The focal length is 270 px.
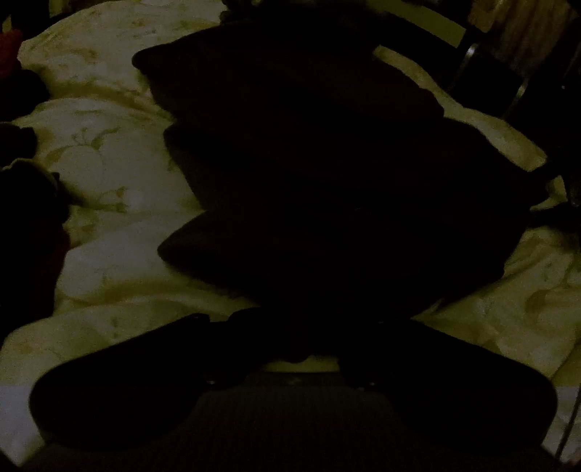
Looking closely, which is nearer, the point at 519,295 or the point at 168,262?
the point at 168,262

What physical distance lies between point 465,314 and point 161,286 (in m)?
0.222

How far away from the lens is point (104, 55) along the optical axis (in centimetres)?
28.2

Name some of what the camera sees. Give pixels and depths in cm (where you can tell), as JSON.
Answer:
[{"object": "dark garment", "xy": [326, 174]}, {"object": "pale floral bedsheet", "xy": [109, 174], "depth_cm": 18.3}]

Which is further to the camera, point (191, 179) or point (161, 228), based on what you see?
point (191, 179)

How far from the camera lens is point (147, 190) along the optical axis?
0.191 meters

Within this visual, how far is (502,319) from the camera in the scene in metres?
0.171

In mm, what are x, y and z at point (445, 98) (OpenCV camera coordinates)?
(277, -249, 392)

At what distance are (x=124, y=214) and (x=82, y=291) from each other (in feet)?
0.254

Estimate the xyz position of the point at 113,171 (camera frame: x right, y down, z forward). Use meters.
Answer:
(-0.151, -0.054, 0.186)

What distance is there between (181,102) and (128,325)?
22.0cm

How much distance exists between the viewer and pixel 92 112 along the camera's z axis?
0.215 m

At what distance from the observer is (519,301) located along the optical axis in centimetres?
17.7

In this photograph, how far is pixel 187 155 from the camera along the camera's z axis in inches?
8.03

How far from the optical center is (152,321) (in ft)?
0.340

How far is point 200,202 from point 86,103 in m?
0.231

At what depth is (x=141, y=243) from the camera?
0.491 feet

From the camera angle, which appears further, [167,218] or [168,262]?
[167,218]
